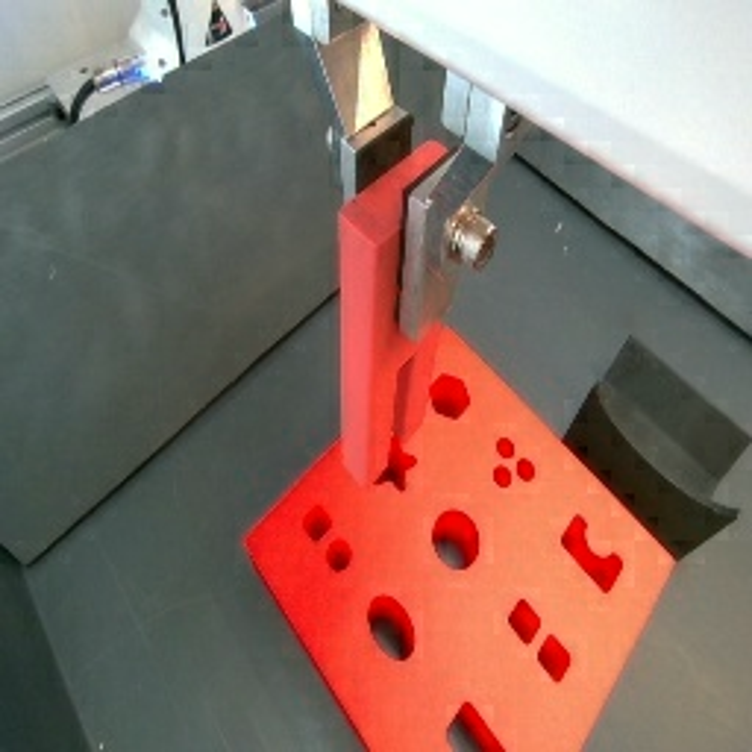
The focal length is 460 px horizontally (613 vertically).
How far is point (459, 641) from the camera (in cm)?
31.4
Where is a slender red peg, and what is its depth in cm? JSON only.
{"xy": [368, 342], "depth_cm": 14.4}
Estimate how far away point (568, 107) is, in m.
0.07
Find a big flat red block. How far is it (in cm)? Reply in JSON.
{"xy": [471, 603], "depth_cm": 32.5}
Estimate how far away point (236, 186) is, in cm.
41.7
